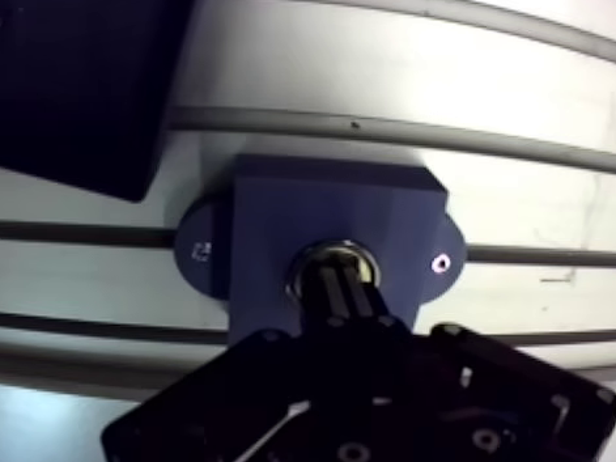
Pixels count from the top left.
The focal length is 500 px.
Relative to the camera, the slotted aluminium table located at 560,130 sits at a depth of 19.2 cm.
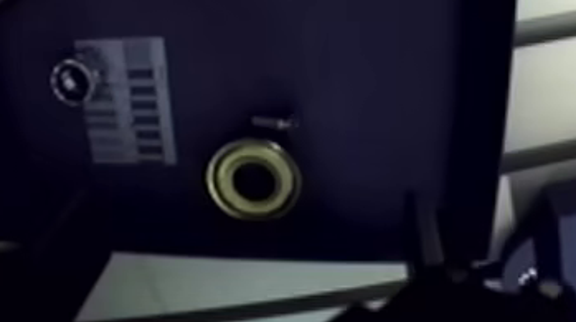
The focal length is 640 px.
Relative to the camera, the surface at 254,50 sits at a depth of 21.8 cm.
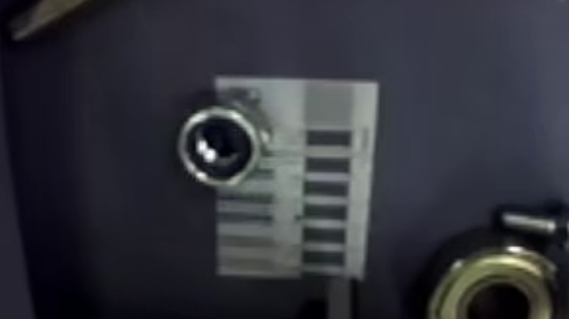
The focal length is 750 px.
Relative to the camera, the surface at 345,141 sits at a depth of 16.9 cm.
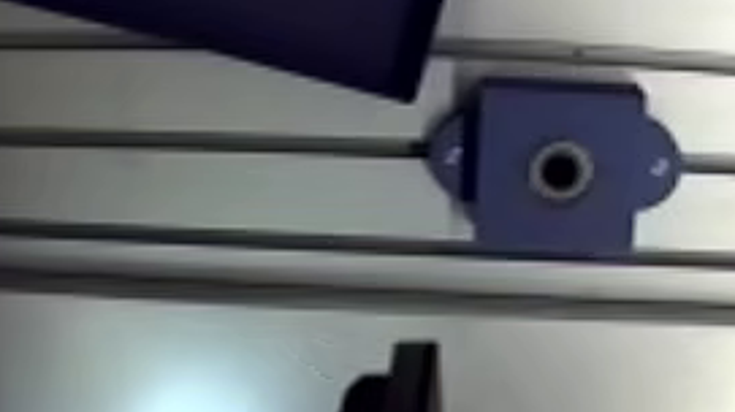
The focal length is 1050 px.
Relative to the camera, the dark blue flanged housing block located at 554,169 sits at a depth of 47.4 cm.
